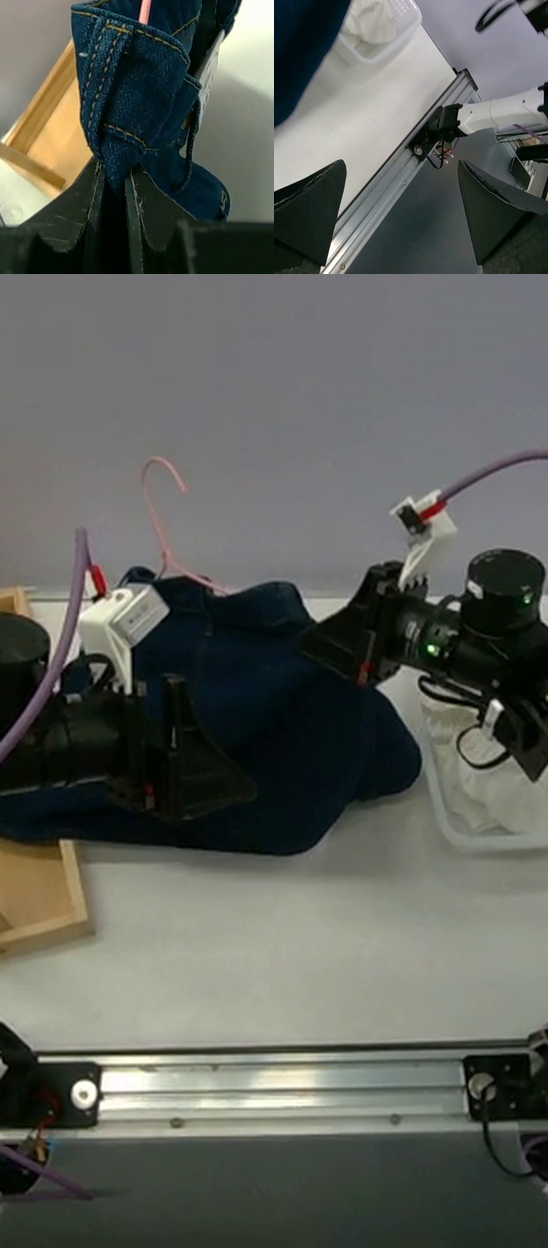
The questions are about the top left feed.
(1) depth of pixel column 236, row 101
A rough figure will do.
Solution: 22 inches.
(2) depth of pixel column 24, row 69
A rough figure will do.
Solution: 31 inches.
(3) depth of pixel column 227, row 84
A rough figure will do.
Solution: 23 inches.
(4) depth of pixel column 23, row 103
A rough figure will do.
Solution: 33 inches.
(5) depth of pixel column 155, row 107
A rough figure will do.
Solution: 5 inches.
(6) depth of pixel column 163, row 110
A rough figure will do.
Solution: 5 inches.
